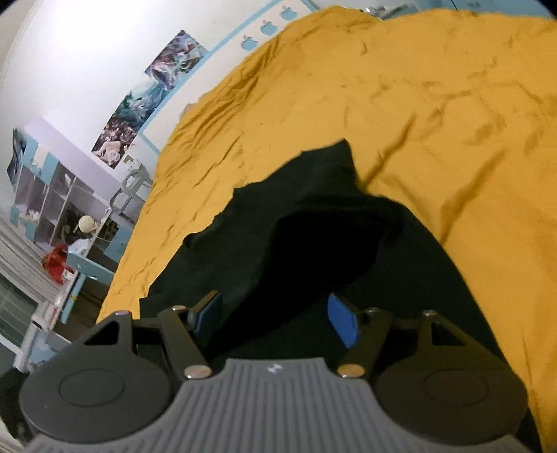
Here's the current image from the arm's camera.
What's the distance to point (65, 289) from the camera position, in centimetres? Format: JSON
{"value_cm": 169.7}
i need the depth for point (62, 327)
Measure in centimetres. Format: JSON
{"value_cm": 156.5}
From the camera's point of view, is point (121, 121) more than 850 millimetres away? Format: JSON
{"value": true}
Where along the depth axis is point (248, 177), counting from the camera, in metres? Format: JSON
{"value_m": 0.582}
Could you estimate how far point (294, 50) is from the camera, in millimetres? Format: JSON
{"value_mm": 1133}
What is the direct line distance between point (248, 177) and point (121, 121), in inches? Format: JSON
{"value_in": 68.4}
